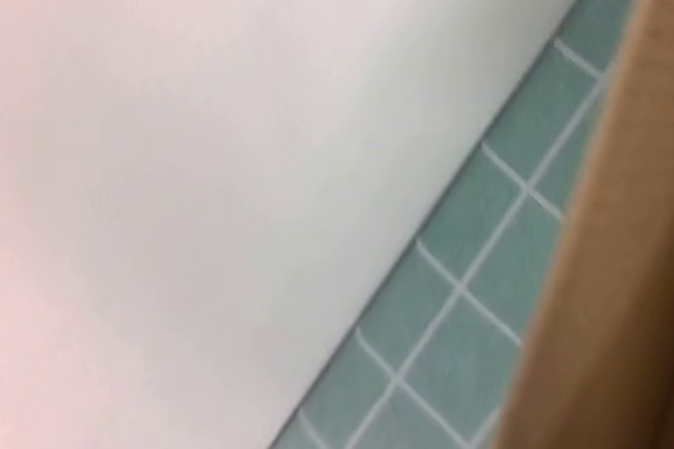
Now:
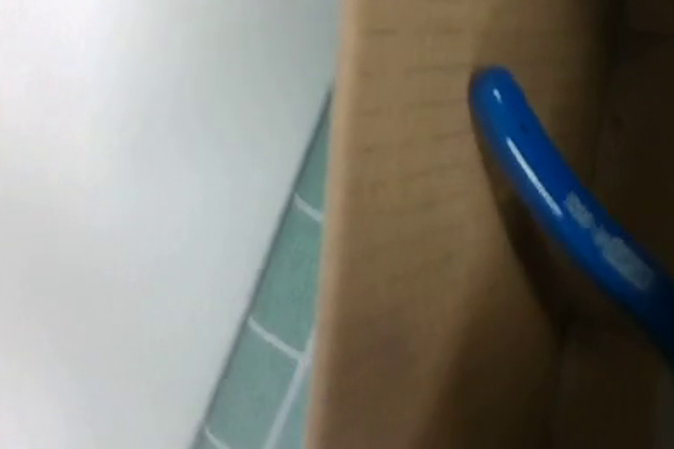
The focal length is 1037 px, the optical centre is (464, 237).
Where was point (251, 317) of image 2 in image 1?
[419, 239]
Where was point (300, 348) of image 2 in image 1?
[458, 275]
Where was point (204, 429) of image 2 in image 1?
[356, 329]
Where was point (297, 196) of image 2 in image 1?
[485, 144]
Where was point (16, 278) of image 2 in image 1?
[270, 155]
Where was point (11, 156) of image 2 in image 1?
[300, 53]
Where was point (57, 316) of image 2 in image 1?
[287, 196]
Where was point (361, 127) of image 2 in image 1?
[639, 71]
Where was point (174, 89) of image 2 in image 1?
[427, 25]
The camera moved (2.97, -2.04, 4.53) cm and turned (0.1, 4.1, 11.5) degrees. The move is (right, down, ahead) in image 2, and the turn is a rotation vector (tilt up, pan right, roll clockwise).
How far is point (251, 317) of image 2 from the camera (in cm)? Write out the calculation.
Match in image 1: (419, 239)
Lens distortion: small
Without the rotation = (419, 239) rotated by (-0.1, -4.1, -11.5) degrees = (346, 257)
Disparity in x = 346 − 251 = 95 px
Pixels from centre = 346 − 464 = -118 px
Depth = (focal length × move right − pixels from centre × move ahead) / disparity = (1037 × 2.97 − (-118) × 4.53) / 95 = (3079.89 − (-534.54)) / 95 = 3614.43 / 95 = 38.0 cm
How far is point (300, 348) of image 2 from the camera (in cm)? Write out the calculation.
Match in image 1: (458, 275)
Lens distortion: small
Without the rotation = (458, 275) rotated by (-0.1, -4.1, -11.5) degrees = (392, 285)
Disparity in x = 392 − 300 = 92 px
Pixels from centre = 392 − 464 = -72 px
Depth = (focal length × move right − pixels from centre × move ahead) / disparity = (1037 × 2.97 − (-72) × 4.53) / 92 = (3079.89 − (-326.16)) / 92 = 3406.05 / 92 = 37.0 cm
